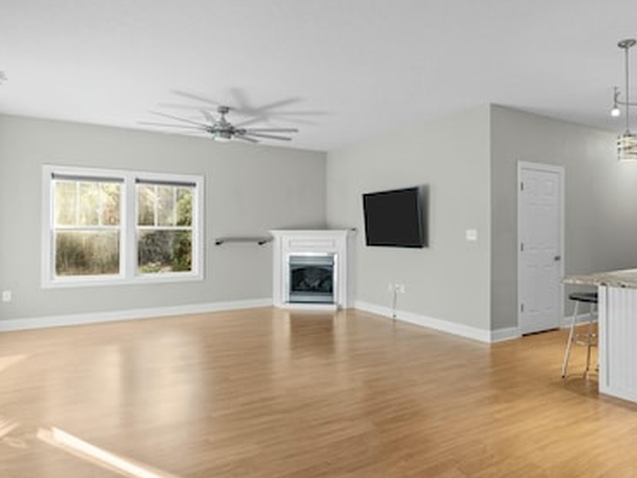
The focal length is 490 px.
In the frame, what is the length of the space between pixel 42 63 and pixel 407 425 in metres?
4.20

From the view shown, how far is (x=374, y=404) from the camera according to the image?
11.5 ft

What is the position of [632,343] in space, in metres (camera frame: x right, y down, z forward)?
(2.27, 0.76, 3.22)

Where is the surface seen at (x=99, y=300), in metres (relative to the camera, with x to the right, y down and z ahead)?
(-2.88, 0.82, 7.18)

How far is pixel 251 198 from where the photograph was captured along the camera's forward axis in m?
8.11

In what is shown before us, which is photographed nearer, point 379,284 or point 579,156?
point 579,156

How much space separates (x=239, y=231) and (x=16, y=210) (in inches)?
110

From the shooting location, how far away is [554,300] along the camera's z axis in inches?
226

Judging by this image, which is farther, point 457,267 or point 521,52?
point 457,267

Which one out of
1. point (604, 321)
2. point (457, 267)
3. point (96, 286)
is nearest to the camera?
point (604, 321)

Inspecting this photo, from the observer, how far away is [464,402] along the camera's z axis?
344cm

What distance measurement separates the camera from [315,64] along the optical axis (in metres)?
4.24

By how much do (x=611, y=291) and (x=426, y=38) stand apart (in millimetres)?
2347

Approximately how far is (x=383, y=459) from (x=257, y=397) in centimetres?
139

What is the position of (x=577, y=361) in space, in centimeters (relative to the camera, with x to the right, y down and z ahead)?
(245, 116, 430)

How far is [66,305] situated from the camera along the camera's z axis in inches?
275

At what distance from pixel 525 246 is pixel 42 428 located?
477cm

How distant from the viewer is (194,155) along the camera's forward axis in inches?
301

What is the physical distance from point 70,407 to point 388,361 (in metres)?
2.55

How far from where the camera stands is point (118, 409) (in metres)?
3.69

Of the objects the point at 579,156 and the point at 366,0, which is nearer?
the point at 366,0

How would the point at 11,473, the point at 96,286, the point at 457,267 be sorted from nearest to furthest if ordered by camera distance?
the point at 11,473, the point at 457,267, the point at 96,286

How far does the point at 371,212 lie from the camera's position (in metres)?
7.12
